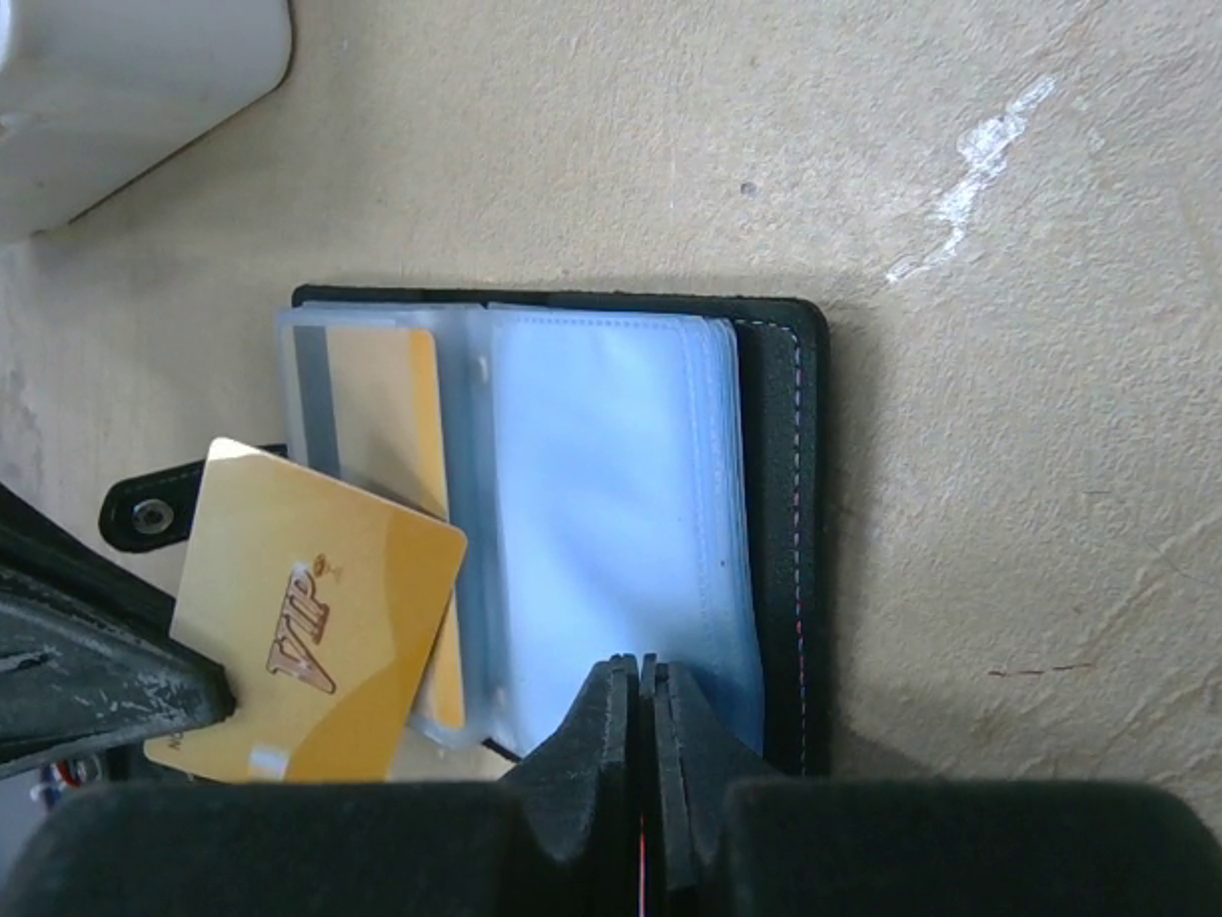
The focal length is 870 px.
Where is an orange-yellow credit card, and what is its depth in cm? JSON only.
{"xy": [320, 568], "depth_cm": 18.1}
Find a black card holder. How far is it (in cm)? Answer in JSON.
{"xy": [779, 324], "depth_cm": 12.4}
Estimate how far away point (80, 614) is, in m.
0.18
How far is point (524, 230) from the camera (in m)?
0.17
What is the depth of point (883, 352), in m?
0.12
